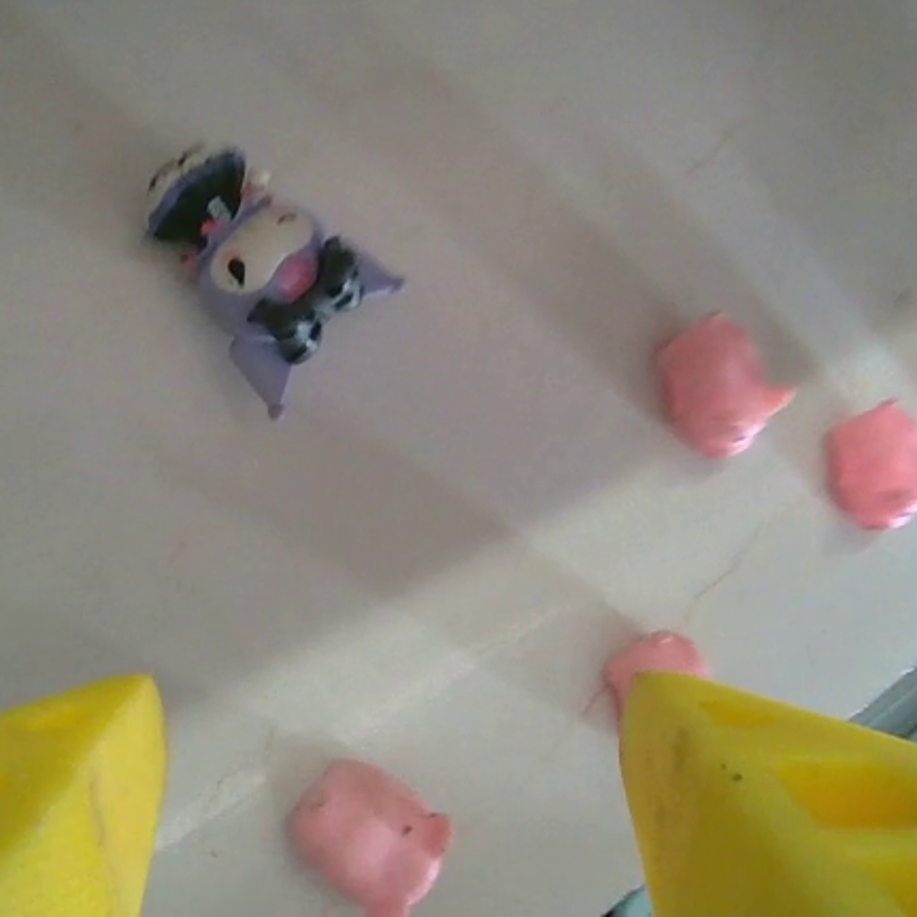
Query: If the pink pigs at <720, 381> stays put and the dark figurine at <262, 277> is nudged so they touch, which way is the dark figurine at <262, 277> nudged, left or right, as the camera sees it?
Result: right
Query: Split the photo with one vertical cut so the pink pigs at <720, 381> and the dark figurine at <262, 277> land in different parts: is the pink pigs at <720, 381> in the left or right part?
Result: right
